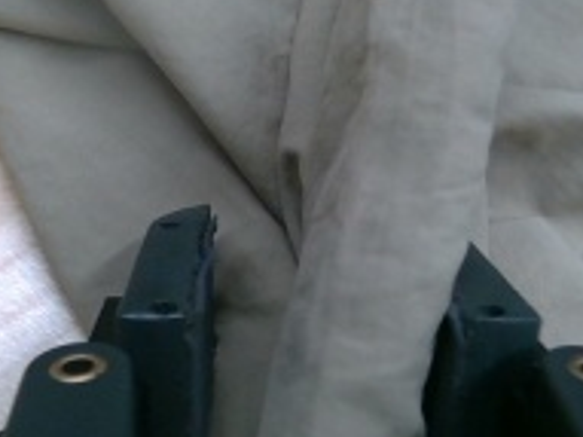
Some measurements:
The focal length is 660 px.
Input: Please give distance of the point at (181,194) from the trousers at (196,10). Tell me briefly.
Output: ~3.7cm
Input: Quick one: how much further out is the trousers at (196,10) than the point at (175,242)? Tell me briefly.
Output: The gap is 3.8cm.
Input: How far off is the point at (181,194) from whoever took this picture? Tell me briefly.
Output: I'd say 12.2cm.
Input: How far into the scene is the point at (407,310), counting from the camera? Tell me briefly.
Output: Looks like 7.8cm.
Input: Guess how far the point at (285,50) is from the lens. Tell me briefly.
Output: Close to 12.8cm.
